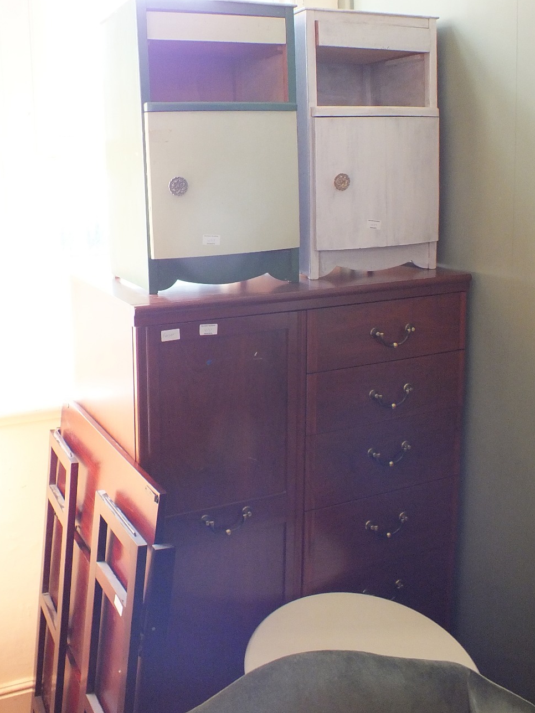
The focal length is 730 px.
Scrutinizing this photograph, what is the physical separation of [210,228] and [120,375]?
13.6 inches

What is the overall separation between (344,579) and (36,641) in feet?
2.53

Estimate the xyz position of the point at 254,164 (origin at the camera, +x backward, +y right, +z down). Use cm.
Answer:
(-145, -3, -39)

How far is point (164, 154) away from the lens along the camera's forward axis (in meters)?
1.38

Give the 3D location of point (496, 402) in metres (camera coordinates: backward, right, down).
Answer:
(-1.72, 0.54, 0.11)

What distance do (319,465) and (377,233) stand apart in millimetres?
547

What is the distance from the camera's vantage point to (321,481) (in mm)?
1610

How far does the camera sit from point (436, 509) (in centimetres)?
180

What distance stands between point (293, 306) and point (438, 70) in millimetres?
745

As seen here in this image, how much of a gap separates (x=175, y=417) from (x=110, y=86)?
0.72m

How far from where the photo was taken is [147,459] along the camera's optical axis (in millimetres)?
1394

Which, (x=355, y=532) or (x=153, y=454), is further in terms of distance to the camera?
(x=355, y=532)

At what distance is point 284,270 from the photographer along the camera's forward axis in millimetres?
1572

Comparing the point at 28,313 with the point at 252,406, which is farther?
the point at 28,313

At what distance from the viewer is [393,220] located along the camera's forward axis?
169 centimetres

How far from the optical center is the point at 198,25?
1.40 meters

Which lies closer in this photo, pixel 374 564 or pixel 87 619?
pixel 87 619

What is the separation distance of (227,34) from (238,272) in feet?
1.54

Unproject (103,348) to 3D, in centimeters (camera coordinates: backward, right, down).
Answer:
(-155, -35, -2)

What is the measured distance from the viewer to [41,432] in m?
1.87

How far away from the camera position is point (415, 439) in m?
1.72
